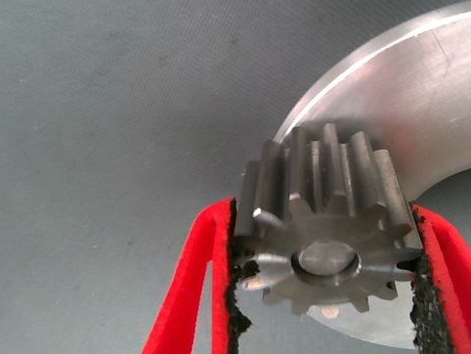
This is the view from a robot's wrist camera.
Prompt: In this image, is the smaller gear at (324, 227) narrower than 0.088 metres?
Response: Yes

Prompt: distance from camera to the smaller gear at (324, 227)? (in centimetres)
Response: 7.9 centimetres

